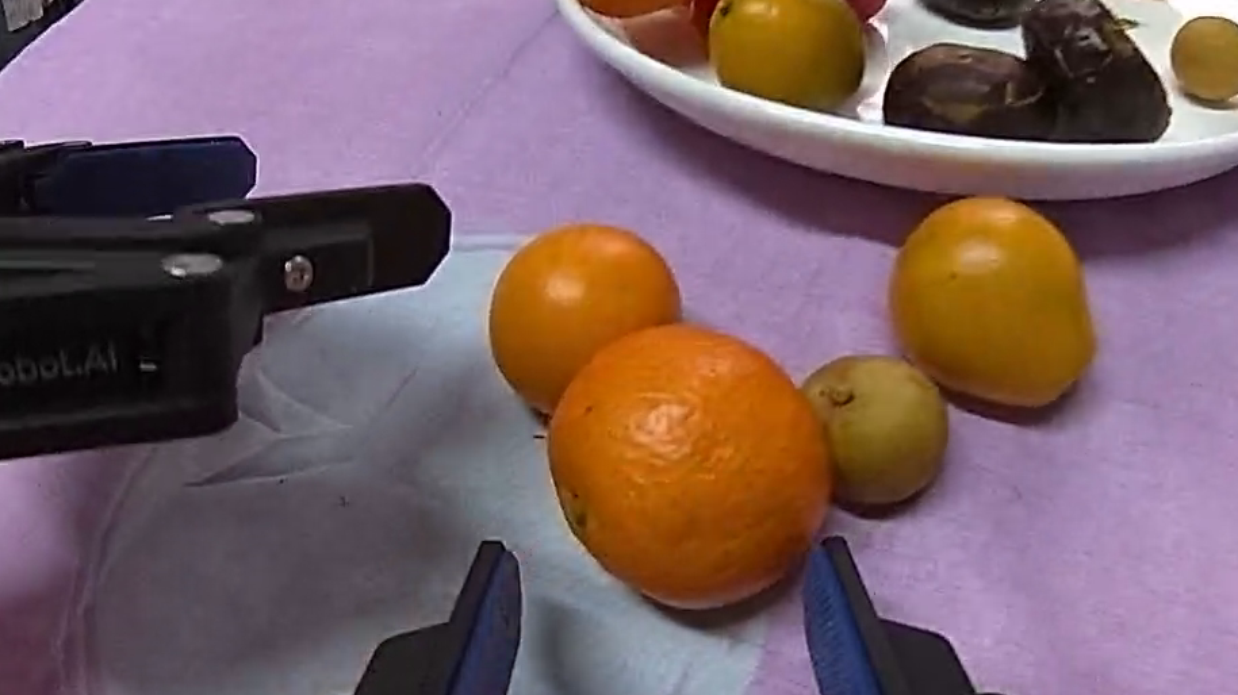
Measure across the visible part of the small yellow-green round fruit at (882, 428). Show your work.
Real size: about 2.6 cm
Edges: (860, 355), (906, 502)
Size in pixels = sqrt((906 - 860)^2 + (502 - 355)^2) = 154 px
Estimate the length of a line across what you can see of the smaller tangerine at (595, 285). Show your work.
Real size: about 3.7 cm
Edges: (493, 360), (651, 245)
Size in pixels = sqrt((651 - 493)^2 + (360 - 245)^2) = 195 px
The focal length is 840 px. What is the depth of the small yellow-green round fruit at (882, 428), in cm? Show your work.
Distance = focal length * real size / size in pixels = 840 * 2.6 / 154 = 14.2 cm
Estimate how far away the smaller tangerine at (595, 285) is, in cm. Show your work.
Distance = focal length * real size / size in pixels = 840 * 3.7 / 195 = 15.9 cm
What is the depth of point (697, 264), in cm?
19.2
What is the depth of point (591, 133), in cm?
22.8
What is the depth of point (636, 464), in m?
0.116
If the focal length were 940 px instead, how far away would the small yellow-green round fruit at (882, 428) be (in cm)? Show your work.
Distance = focal length * real size / size in pixels = 940 * 2.6 / 154 = 15.9 cm
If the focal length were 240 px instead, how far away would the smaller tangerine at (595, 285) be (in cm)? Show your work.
Distance = focal length * real size / size in pixels = 240 * 3.7 / 195 = 4.6 cm
